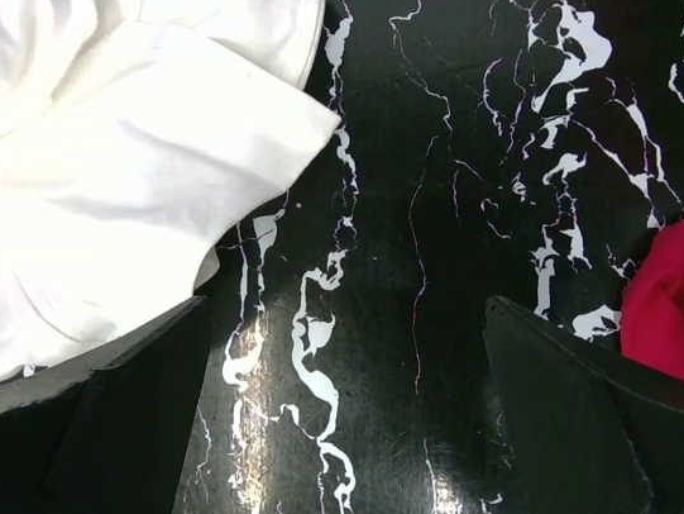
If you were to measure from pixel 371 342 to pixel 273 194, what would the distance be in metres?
0.091

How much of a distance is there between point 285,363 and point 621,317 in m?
0.167

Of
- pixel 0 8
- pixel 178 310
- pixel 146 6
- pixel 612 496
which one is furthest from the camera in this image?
pixel 146 6

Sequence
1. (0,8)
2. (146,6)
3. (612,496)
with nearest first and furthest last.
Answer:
(612,496)
(0,8)
(146,6)

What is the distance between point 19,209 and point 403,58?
205mm

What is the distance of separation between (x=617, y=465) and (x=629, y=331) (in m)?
0.171

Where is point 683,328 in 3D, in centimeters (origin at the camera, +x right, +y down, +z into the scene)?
(15.1, 3.2, 21.5)

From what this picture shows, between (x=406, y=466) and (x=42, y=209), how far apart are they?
0.703ft

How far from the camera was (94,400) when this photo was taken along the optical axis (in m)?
0.084

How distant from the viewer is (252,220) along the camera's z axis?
0.894 feet

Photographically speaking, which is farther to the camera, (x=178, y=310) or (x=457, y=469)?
(x=457, y=469)

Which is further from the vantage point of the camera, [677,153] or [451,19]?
[451,19]

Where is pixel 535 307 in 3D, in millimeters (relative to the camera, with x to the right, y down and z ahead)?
(95, 24, 241)

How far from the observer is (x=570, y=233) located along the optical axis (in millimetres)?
239

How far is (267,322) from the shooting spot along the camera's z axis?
0.268 meters

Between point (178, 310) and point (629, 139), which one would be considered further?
point (629, 139)

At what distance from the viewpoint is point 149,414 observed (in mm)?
106

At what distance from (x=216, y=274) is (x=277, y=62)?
11.6 centimetres

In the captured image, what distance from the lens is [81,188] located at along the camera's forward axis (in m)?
0.228

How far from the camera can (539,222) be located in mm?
242

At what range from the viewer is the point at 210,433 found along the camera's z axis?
10.68 inches

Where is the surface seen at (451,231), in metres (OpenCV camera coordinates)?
(0.056, -0.013, 0.251)

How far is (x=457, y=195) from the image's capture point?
0.251m
